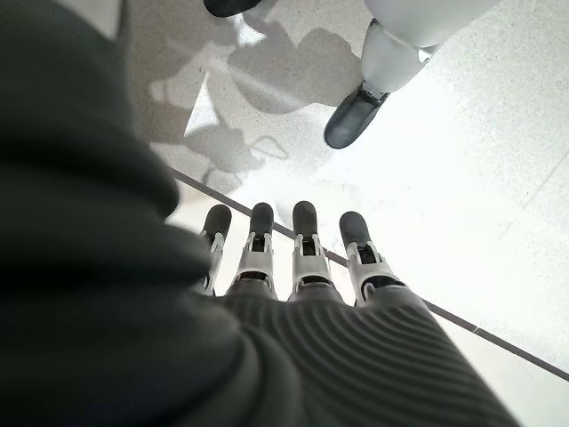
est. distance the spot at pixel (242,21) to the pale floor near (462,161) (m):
0.47
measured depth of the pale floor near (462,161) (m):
0.46
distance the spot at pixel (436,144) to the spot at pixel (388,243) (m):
0.19
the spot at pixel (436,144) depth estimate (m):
0.47
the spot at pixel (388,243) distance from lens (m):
0.50
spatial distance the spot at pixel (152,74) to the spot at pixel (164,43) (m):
0.06
